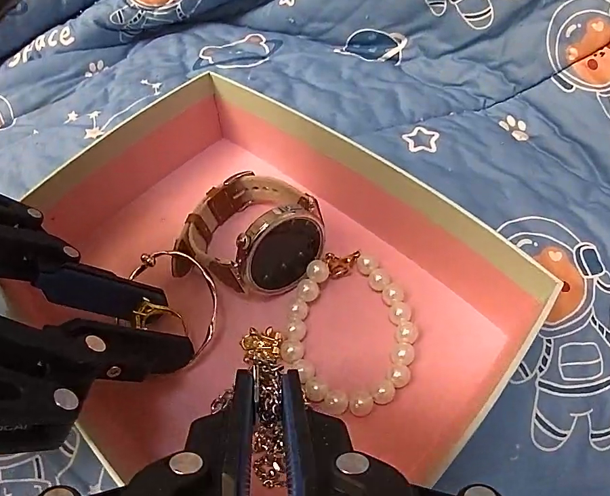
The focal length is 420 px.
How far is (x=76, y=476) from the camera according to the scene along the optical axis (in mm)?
136

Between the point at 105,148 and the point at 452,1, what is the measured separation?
0.242 m

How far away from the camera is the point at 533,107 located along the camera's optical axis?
0.241 metres

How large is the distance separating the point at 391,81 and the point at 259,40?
11.4 cm

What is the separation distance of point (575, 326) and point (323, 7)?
27.6 cm

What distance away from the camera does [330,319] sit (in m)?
0.181

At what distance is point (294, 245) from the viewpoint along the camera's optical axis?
0.572 ft

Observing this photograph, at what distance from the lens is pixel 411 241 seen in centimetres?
18.6

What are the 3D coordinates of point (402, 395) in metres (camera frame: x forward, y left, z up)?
(0.160, -0.041, -0.059)

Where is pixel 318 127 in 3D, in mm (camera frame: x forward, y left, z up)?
(182, -7, 54)

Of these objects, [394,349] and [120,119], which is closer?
[394,349]

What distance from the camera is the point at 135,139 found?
20.0cm

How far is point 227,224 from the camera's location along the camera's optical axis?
211 millimetres

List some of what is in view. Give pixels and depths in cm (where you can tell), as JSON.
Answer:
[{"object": "blue blanket", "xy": [571, 142], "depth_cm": 22.8}, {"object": "silver chain", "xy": [269, 450]}, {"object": "pink box", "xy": [482, 271], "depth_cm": 16.2}]

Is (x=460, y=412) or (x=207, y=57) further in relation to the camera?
(x=207, y=57)

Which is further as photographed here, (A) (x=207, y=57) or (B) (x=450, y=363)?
(A) (x=207, y=57)

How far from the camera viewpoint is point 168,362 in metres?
0.149

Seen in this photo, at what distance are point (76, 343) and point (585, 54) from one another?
315mm
